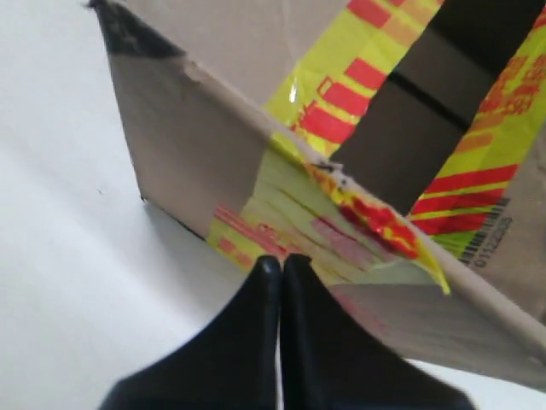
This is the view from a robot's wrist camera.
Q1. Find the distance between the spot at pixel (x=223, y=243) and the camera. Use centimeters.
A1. About 26.0 cm

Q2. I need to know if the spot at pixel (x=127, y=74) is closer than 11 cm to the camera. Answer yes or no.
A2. No

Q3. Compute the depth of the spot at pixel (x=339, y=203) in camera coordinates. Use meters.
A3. About 0.111 m

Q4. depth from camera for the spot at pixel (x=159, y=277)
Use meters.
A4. About 0.288 m

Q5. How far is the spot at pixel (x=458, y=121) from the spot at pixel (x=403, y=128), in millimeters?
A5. About 57 mm

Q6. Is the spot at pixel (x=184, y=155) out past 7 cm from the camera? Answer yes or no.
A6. Yes

